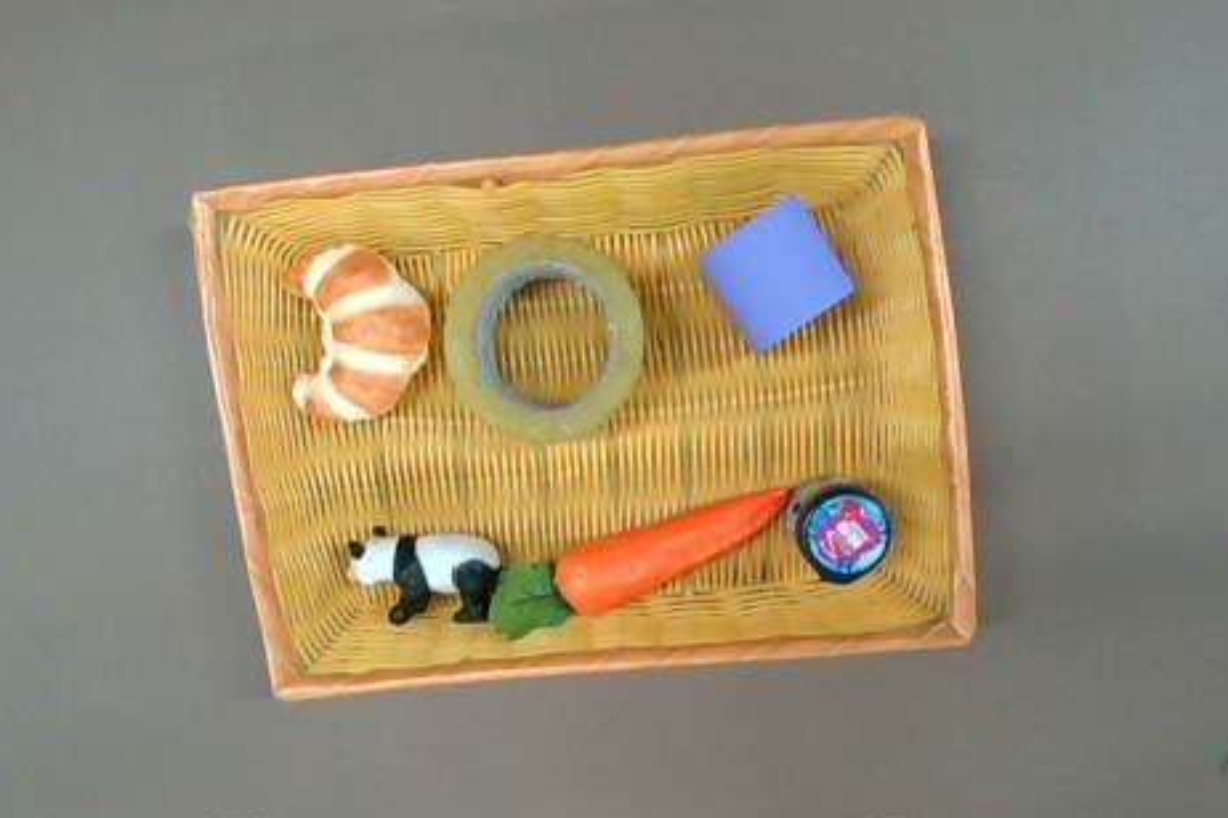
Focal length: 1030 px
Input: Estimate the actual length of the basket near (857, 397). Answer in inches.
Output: Roughly 15.6 inches.
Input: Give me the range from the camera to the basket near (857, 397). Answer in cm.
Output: Roughly 60.3 centimetres.
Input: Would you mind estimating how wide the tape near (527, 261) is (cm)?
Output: Roughly 10.9 centimetres.
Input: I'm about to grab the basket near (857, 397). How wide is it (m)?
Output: Roughly 0.280 metres.
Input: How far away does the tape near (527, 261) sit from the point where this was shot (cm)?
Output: Roughly 55.7 centimetres.
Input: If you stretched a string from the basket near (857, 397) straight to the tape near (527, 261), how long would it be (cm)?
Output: Roughly 20.5 centimetres.
